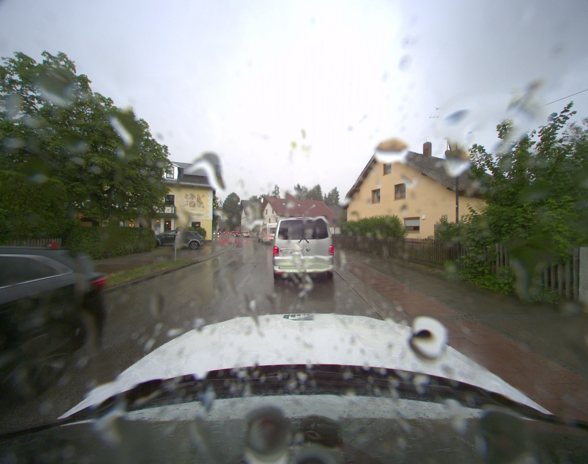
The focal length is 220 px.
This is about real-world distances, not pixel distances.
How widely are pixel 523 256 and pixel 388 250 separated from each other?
6243mm

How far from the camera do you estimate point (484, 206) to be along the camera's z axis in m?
5.53

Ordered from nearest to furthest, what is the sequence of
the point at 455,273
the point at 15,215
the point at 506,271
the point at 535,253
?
the point at 535,253
the point at 506,271
the point at 455,273
the point at 15,215

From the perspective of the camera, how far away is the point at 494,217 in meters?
5.49

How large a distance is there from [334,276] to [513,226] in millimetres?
4482

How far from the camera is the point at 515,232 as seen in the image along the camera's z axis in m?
5.09

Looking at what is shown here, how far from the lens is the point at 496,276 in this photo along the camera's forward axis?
16.9 feet

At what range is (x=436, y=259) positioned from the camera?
744 cm

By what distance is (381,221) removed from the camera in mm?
11593

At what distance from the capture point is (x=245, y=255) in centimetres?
1482

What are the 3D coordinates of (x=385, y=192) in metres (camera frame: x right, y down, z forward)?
(7.36, -3.20, 18.46)

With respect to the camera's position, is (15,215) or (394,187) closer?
(15,215)

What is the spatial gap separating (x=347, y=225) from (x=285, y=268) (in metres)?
11.2

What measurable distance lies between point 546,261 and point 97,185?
649 inches

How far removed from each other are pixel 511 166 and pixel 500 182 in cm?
39

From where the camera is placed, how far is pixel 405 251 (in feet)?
30.8

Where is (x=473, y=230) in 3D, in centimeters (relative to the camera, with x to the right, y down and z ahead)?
(478, 1, 601)

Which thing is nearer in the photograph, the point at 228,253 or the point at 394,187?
the point at 228,253

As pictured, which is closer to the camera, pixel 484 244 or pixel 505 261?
pixel 505 261

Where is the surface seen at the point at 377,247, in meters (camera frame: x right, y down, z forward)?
(4.33, 0.91, 12.04)

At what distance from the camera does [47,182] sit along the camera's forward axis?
7990mm

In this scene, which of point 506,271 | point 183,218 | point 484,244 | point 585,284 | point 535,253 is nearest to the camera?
point 585,284

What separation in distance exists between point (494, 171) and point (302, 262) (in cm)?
531
